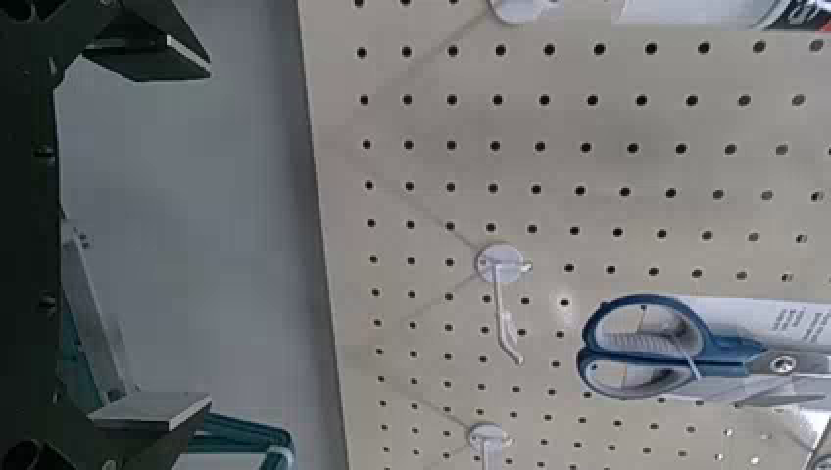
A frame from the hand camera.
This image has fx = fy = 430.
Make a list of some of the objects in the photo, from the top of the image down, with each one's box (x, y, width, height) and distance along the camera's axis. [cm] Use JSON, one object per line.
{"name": "beige pegboard", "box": [300, 0, 531, 470], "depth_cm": 27.2}
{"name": "white pegboard hook", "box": [476, 243, 57, 123], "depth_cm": 30.8}
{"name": "blue scissors", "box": [576, 294, 255, 106], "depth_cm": 21.9}
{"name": "white pegboard hook", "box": [468, 423, 45, 47], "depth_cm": 37.8}

